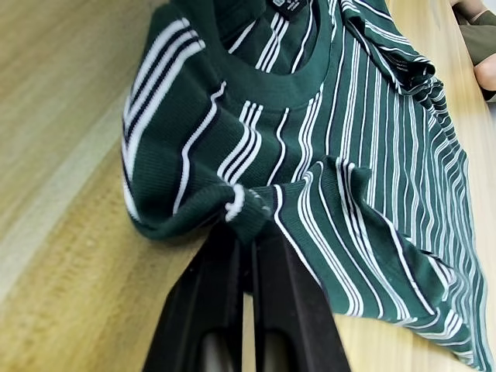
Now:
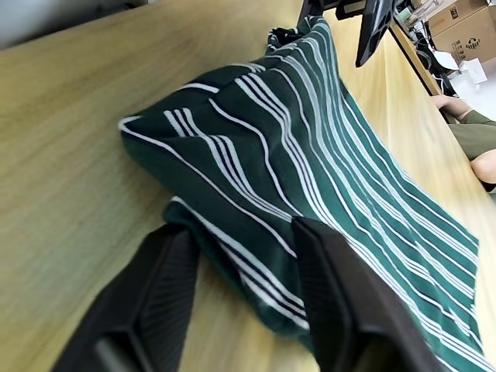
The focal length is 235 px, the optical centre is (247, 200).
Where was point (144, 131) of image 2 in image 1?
moved
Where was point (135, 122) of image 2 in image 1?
moved
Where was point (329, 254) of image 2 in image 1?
on the gripper
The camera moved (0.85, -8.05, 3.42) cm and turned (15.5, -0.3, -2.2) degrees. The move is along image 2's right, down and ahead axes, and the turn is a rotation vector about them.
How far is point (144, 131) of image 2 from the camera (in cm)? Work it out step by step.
Same point in image 1: it moved, so can't triangulate
Estimated depth ≈ 9.4 cm
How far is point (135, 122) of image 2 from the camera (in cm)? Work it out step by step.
Same point in image 1: it moved, so can't triangulate
Estimated depth ≈ 9.4 cm
